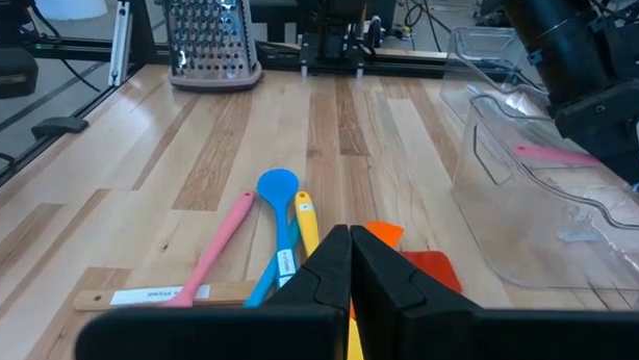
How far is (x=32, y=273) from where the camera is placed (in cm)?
27.3

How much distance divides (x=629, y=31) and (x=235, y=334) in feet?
1.228

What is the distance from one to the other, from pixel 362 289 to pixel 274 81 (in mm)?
581

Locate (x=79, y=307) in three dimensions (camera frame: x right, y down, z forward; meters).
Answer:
(-0.180, 0.096, 0.250)

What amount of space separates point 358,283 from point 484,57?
686mm

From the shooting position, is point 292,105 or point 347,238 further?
point 292,105

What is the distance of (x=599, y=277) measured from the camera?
0.984 feet

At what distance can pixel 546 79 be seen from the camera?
30.4 centimetres

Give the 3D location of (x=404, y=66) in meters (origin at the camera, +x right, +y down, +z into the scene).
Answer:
(0.172, -0.231, 0.686)

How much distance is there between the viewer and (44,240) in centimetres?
30.0

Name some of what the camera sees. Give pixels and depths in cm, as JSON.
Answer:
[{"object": "wooden handle", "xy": [156, 297], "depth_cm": 25.6}]

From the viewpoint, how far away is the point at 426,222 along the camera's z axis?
34.7 cm

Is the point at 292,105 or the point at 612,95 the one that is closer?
the point at 612,95

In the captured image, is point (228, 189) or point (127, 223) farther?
point (228, 189)

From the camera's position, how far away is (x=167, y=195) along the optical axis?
14.09 inches

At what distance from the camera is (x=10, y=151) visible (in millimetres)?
403

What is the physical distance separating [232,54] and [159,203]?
316mm

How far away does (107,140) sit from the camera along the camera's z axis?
1.424ft
